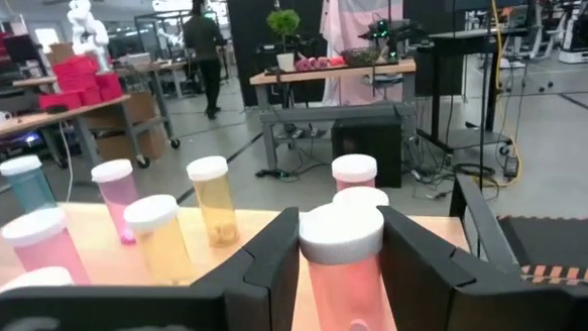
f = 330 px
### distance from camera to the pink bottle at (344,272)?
Around 9.1 cm.

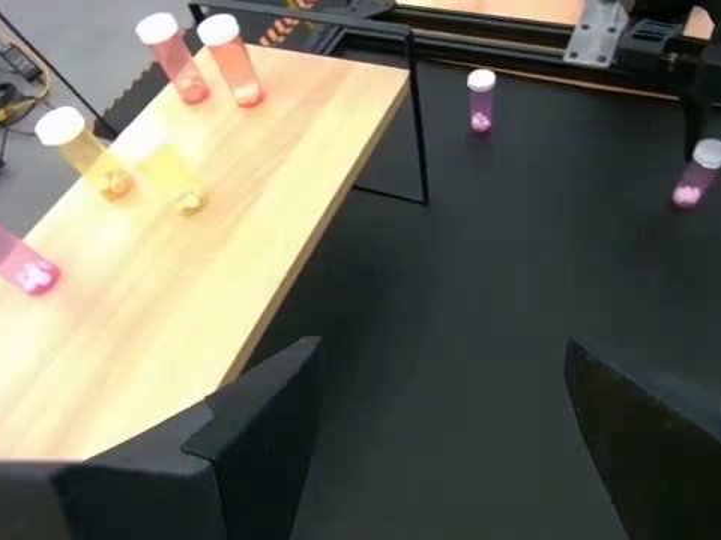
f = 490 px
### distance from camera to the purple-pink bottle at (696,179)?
Around 39.5 cm.

